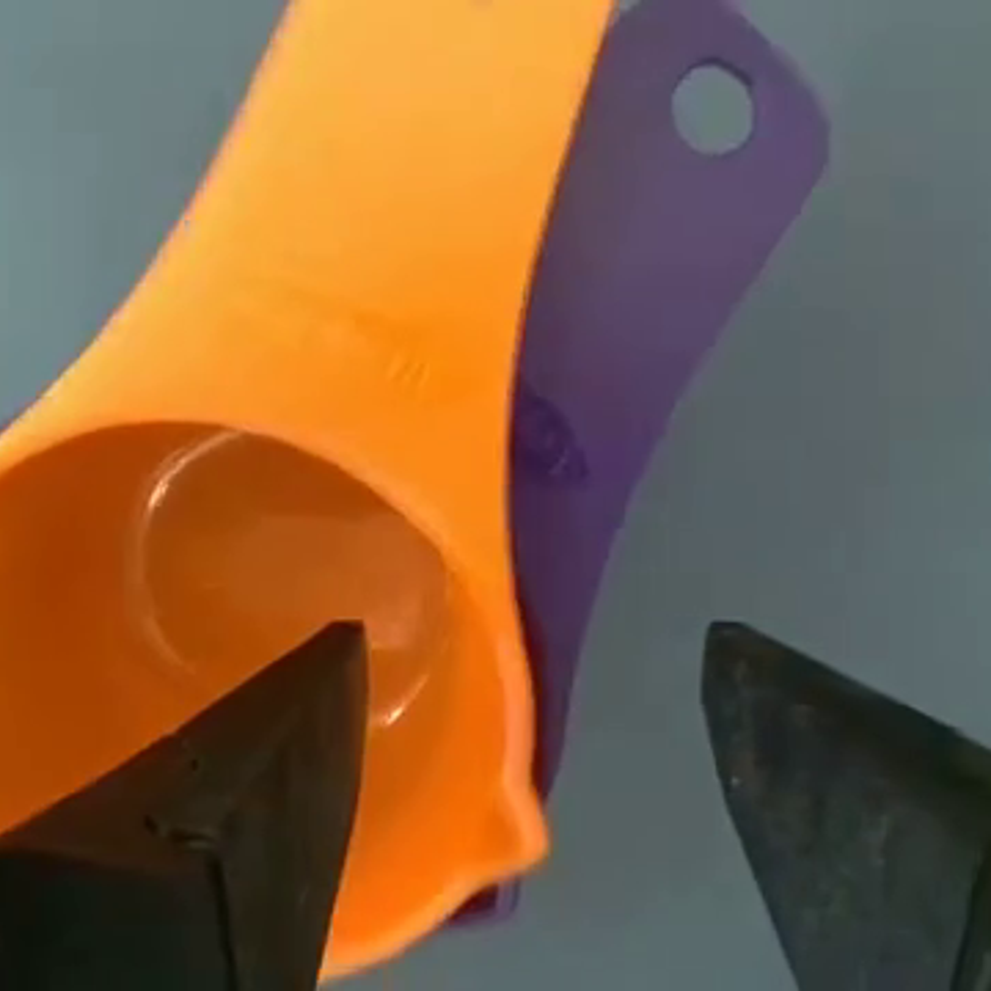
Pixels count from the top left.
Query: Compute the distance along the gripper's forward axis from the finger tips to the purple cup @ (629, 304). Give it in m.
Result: 0.074 m.
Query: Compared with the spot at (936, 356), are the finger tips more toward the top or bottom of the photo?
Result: Bottom.
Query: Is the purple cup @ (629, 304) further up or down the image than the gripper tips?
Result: Up.
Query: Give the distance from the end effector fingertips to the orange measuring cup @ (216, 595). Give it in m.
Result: 0.070 m.
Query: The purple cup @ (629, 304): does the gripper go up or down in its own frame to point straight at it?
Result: Up.
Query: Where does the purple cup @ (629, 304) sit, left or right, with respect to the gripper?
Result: Right.
